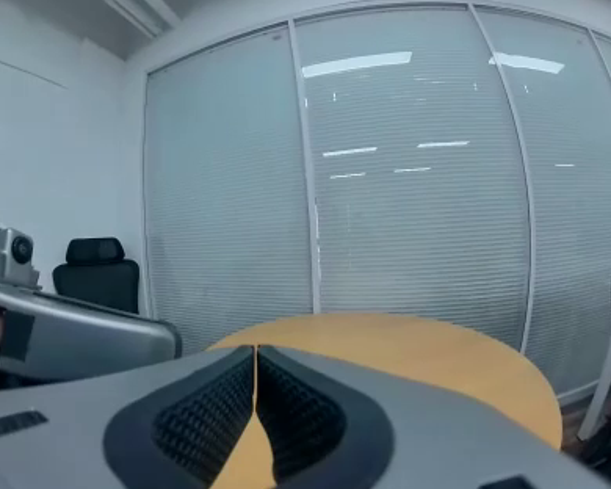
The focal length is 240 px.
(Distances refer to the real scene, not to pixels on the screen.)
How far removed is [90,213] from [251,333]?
4.148ft

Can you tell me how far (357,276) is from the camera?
1155 millimetres

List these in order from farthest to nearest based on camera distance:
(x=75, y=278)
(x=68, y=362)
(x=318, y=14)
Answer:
1. (x=318, y=14)
2. (x=75, y=278)
3. (x=68, y=362)

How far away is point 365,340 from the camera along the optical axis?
81.9 cm

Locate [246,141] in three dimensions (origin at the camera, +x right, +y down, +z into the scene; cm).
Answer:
(-30.1, -55.2, 116.2)

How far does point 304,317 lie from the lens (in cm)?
108.4

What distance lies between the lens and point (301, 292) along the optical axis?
119.6 centimetres

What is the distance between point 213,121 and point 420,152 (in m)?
1.11

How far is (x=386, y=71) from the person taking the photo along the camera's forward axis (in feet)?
3.40

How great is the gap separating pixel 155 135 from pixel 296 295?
1.33m

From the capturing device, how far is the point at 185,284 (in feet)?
4.22

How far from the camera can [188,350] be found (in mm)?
1328

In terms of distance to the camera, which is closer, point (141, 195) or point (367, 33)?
point (367, 33)

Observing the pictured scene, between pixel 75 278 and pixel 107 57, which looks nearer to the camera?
pixel 75 278

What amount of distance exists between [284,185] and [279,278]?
1.549 ft

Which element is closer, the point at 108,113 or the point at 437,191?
the point at 437,191

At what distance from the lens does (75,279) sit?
3.064ft

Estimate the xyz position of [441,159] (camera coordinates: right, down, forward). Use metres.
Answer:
(0.657, -0.389, 1.048)

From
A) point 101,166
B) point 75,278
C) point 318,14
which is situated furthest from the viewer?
point 101,166

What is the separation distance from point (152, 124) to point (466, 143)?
1826 mm

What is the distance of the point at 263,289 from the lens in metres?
1.22

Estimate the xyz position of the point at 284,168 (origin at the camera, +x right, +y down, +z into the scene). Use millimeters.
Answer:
(-99, -383, 1152)

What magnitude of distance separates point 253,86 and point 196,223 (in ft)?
2.79
